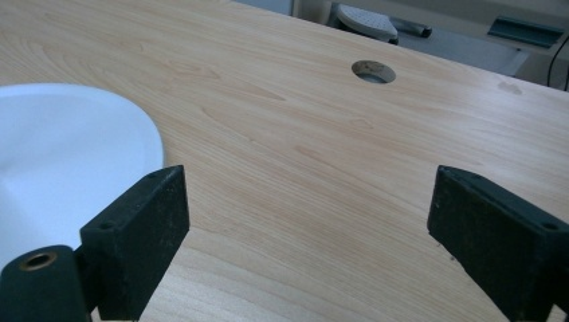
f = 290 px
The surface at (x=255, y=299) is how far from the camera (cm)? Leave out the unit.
15.2

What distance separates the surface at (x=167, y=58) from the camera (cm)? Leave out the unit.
30.9

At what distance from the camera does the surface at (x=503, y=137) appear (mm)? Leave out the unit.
266

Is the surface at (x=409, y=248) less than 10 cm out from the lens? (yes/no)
no

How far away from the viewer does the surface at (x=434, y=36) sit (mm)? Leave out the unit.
1861

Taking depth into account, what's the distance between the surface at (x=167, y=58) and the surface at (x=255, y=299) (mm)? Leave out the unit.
264

